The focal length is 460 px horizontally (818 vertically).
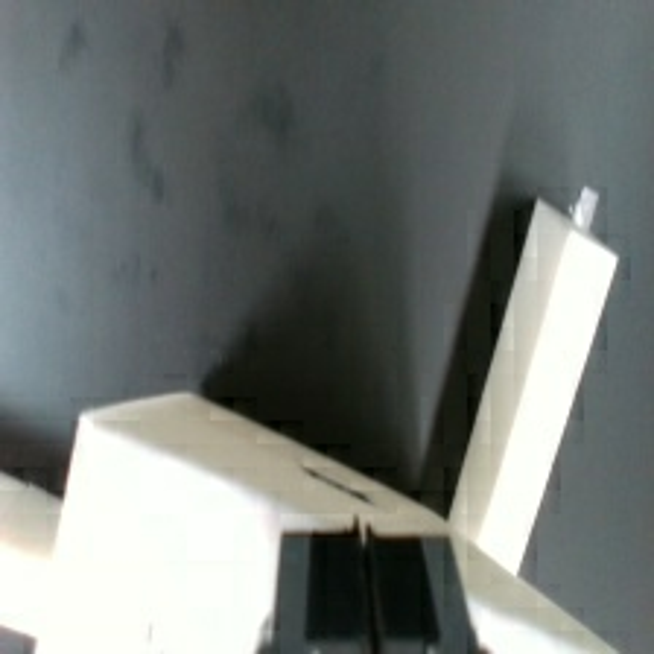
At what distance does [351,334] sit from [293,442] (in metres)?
0.042

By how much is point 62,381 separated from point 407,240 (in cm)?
16.3

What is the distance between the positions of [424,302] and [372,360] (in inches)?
1.13

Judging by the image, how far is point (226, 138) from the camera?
19.5cm

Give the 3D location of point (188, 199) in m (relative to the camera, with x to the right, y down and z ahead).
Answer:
(-0.062, -0.030, 0.199)

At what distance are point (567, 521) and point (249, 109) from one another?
0.633 feet

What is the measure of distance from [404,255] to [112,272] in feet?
0.426

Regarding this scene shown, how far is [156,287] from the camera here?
0.679 ft

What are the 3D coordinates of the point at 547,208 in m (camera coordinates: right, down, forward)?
(0.090, -0.027, 0.194)

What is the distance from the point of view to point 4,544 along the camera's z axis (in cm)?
20.4

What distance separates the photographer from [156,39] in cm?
18.6

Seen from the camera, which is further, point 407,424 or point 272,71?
point 407,424

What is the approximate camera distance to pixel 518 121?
196mm

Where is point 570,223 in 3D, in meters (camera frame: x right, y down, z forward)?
(0.096, -0.022, 0.185)

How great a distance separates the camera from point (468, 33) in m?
0.188

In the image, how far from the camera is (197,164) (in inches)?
7.74

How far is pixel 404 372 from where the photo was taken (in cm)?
21.8

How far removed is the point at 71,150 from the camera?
0.194 m

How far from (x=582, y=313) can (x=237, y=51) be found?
0.148 meters
